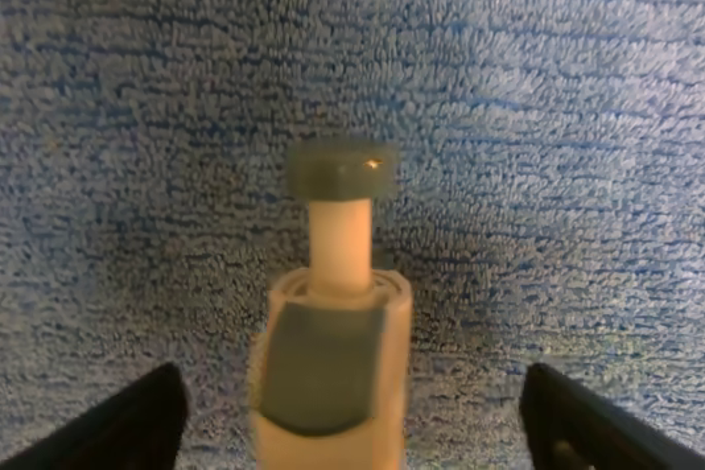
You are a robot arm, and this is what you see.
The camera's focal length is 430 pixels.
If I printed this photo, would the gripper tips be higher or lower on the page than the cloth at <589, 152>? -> lower
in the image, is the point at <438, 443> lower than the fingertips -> yes
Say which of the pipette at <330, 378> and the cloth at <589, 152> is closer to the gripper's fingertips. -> pipette
